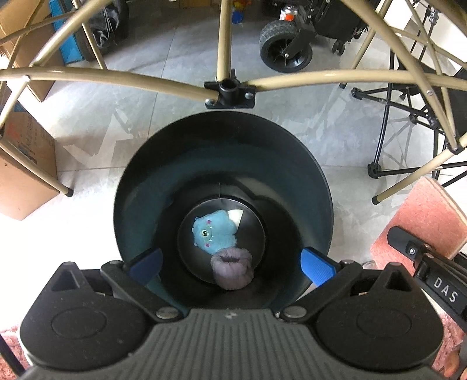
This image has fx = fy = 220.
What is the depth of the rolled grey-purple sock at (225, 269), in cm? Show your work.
Physical size: about 7.0 cm
Edge pixels: (212, 271), (251, 266)
Size in pixels = sqrt((251 - 212)^2 + (271 - 266)^2) = 39 px
Depth = focal length * physical size / size in pixels = 220 * 7.0 / 39 = 39.5 cm
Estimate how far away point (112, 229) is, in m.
0.452
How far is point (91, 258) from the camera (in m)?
0.426
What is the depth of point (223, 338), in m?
0.049
